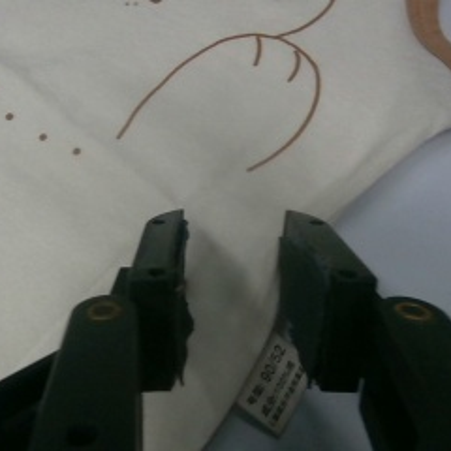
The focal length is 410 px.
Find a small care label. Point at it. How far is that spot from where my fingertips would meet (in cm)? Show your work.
Where the fingertips would meet: at (225, 248), depth ≈ 11.2 cm
Small care label: at (275, 374), depth ≈ 9.9 cm
Forward = object depth - fingertip depth = 9.9 - 11.2 = -1.3 cm
Right of the fingertips ≈ 1.1 cm
Down from the fingertips ≈ 3.0 cm
Straight-line distance = √(forward² + right² + down²) = √((-1.3)² + 1.1² + 3.0²) = 3.4 cm
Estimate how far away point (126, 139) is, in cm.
12.9
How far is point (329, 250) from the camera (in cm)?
7.7
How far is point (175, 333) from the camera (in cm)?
7.2
